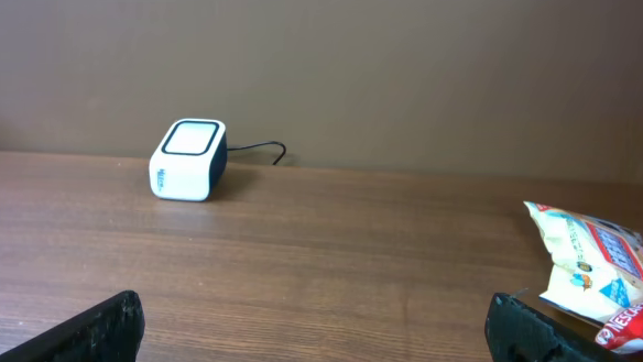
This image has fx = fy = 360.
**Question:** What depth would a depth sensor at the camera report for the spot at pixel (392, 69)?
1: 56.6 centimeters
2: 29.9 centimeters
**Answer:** 1: 56.6 centimeters

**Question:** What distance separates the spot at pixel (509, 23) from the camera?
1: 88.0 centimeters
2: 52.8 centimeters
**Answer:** 2: 52.8 centimeters

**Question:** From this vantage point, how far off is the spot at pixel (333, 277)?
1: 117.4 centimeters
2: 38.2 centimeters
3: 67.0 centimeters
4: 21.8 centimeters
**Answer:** 2: 38.2 centimeters

